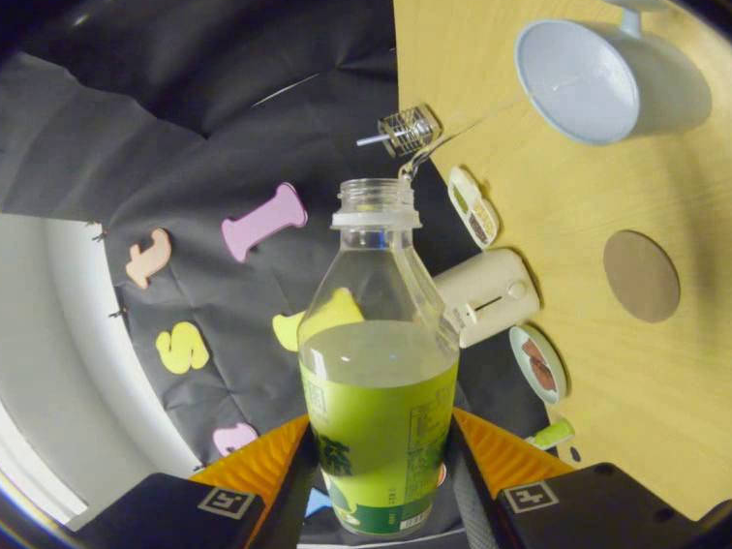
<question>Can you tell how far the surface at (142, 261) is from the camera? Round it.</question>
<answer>about 96 centimetres</answer>
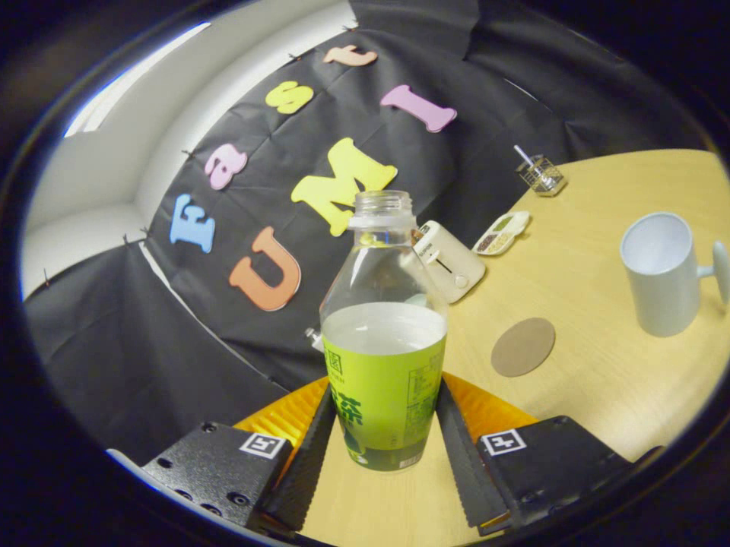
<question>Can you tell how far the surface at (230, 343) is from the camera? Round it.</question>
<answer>about 88 centimetres</answer>
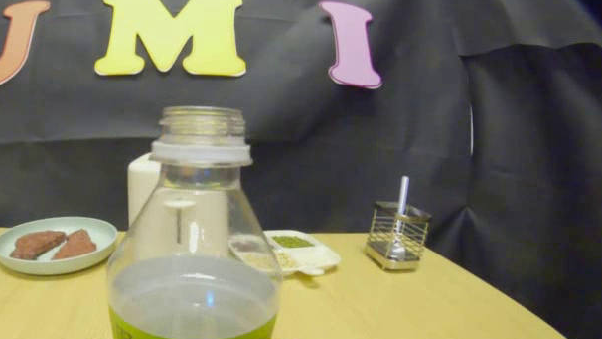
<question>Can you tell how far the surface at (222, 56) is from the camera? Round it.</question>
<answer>about 66 centimetres</answer>
